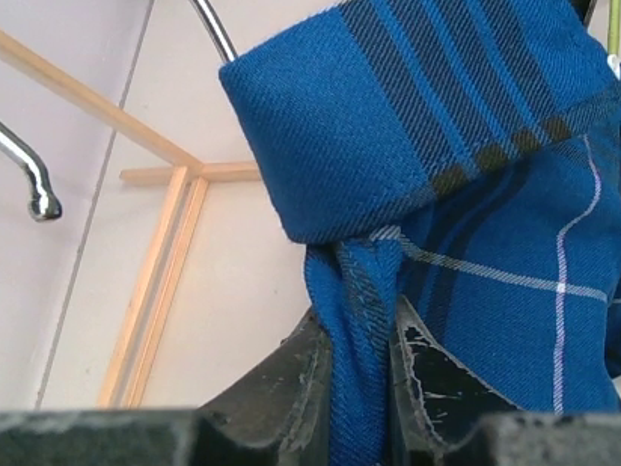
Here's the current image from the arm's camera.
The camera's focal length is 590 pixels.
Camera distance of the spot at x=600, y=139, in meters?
0.193 meters
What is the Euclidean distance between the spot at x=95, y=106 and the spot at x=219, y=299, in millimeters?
216 millimeters
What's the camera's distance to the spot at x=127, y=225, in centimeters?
75.3 centimeters
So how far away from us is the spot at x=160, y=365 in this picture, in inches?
24.3 inches
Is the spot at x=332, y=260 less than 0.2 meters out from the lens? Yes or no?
Yes
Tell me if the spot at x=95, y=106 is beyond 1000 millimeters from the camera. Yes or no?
No
